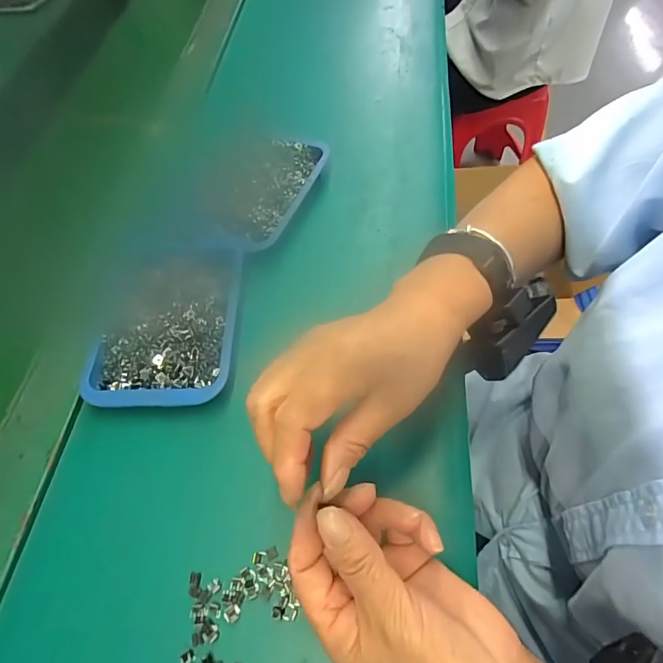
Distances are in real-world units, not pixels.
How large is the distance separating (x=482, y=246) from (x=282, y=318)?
17.3 cm

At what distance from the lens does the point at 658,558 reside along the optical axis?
19.7 centimetres

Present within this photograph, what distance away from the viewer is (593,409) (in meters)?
0.257

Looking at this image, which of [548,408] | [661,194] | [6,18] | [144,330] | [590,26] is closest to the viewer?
[661,194]

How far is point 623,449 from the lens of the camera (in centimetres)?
23.3

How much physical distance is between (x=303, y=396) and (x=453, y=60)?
997 mm

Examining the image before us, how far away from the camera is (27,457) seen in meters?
0.317

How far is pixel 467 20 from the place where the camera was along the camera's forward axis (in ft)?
2.963

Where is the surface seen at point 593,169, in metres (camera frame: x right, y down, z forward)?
(0.165, -0.103, 0.266)

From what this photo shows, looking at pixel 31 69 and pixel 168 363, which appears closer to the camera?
pixel 168 363

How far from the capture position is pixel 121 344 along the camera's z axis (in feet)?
1.112

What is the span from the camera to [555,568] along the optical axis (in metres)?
0.337

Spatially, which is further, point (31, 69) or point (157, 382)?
point (31, 69)

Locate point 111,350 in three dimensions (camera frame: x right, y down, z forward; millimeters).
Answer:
(-179, 15, 341)

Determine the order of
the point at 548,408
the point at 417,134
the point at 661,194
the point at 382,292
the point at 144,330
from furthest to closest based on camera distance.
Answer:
1. the point at 417,134
2. the point at 382,292
3. the point at 144,330
4. the point at 548,408
5. the point at 661,194

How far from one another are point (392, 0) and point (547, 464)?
26.11 inches

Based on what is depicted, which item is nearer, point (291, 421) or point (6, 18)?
point (291, 421)

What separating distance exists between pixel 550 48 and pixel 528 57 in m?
0.040

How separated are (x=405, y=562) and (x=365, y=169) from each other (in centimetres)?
36.8

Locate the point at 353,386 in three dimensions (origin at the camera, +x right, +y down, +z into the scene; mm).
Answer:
(10, 26, 202)

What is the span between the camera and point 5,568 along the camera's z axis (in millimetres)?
283

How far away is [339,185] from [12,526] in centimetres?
39.8

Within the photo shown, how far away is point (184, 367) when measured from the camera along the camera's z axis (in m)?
0.327
